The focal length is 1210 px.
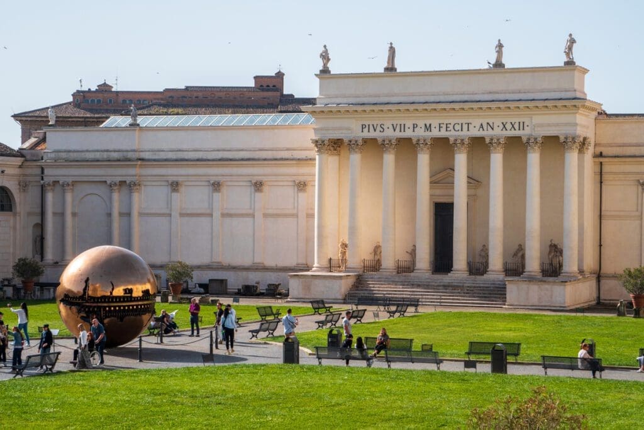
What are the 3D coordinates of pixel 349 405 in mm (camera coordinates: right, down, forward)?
(686, 4781, 30406)

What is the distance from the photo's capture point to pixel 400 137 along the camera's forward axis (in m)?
64.9

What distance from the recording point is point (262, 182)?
7231 centimetres

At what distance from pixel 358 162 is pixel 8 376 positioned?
3270cm

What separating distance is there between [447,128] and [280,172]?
12.3 m

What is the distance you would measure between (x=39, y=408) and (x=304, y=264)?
4230 centimetres

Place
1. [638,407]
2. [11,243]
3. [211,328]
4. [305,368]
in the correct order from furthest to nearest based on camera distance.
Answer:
[11,243] → [211,328] → [305,368] → [638,407]

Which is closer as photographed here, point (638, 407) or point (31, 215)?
point (638, 407)

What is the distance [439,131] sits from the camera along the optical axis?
64.0 metres

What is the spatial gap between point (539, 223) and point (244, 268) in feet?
62.2

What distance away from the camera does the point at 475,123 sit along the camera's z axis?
2491 inches

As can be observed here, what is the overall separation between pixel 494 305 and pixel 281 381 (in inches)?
1107

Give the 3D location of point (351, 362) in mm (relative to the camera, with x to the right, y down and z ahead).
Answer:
(967, 4786, 39250)

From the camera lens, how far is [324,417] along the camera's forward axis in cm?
2912

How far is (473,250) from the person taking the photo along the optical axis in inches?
2630

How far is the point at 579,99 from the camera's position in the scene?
6103cm

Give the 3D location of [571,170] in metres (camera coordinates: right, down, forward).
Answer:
(12.65, -2.27, 61.50)

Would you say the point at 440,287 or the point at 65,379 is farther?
the point at 440,287

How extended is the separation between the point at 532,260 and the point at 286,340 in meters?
26.6

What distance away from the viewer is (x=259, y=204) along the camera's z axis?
72.4 meters

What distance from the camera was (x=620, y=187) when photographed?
65.1 m

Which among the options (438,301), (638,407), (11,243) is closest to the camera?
(638,407)

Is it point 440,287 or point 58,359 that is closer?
point 58,359
